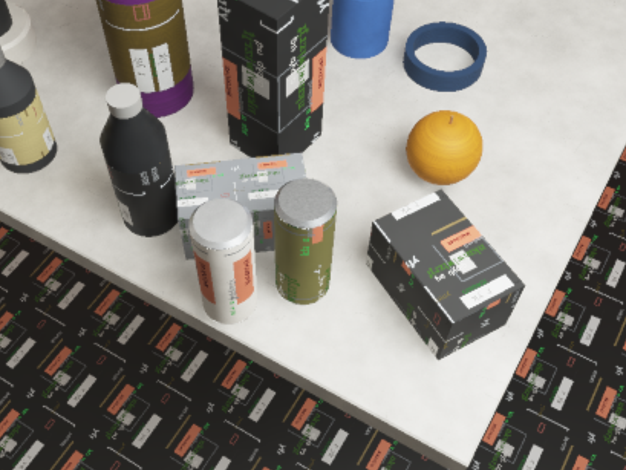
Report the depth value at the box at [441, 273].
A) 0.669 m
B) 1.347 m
A
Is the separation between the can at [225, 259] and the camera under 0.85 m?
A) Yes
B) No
A
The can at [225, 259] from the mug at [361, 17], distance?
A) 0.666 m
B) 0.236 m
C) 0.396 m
C
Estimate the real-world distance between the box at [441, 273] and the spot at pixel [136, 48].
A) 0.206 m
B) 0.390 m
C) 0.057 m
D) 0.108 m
B
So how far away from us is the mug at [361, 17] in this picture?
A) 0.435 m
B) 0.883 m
B
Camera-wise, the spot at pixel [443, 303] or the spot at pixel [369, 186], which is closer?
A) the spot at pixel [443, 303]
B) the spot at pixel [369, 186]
A
